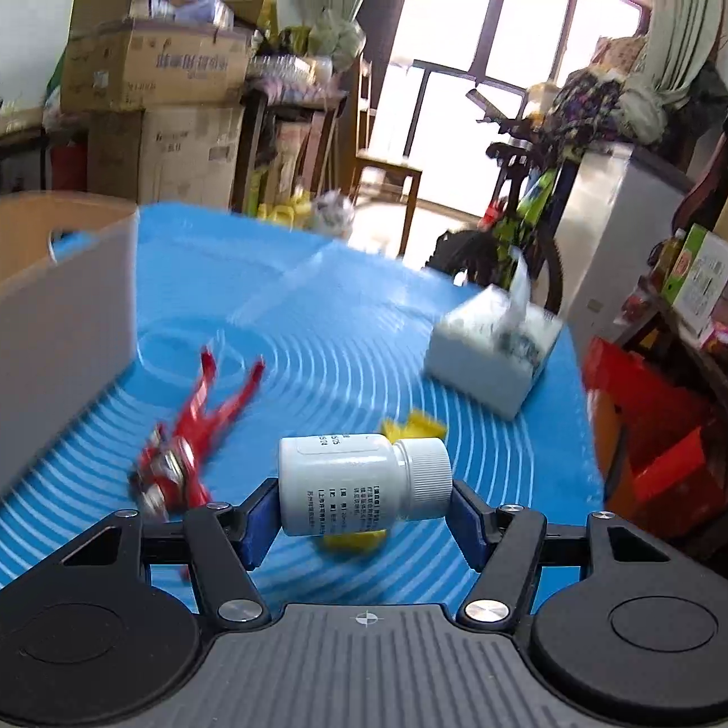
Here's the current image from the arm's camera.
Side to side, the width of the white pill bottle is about 3.1 centimetres.
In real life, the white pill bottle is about 5.4 centimetres long.
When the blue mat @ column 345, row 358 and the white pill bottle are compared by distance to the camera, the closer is the white pill bottle.
